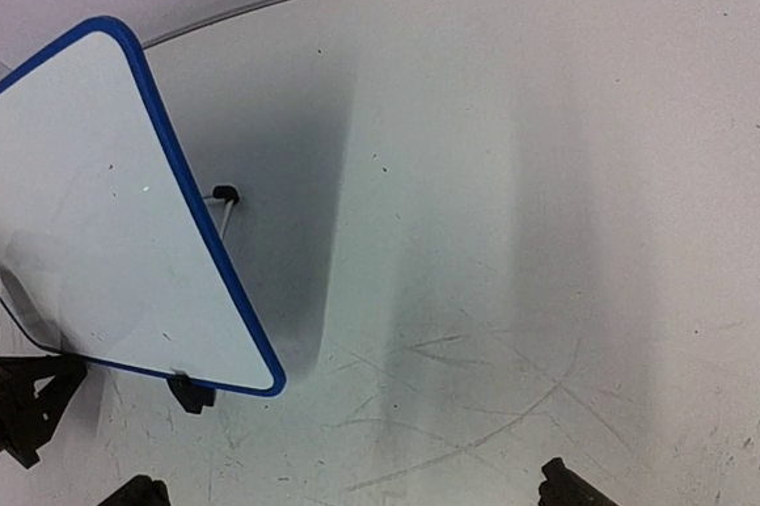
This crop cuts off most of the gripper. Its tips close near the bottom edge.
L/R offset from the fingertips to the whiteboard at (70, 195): Left by 139 mm
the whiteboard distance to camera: 190 mm
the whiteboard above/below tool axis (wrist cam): Up by 40 mm
